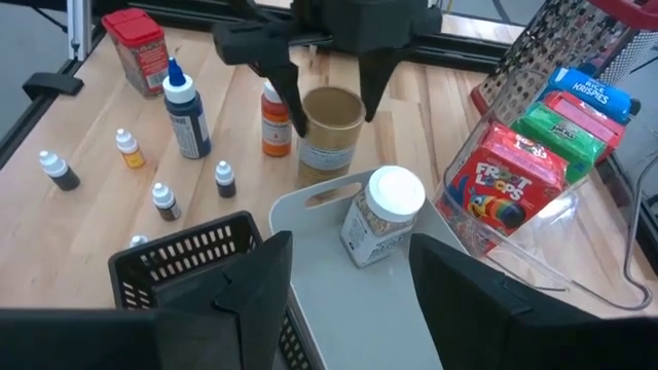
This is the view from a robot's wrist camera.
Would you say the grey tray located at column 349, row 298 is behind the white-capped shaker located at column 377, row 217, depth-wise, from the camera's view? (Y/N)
Y
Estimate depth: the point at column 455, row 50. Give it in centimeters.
Close to 56.5 cm.
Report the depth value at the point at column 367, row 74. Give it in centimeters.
I'd estimate 30.1 cm.
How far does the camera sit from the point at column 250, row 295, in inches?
It's about 2.6 in away.
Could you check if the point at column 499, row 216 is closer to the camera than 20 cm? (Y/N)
N
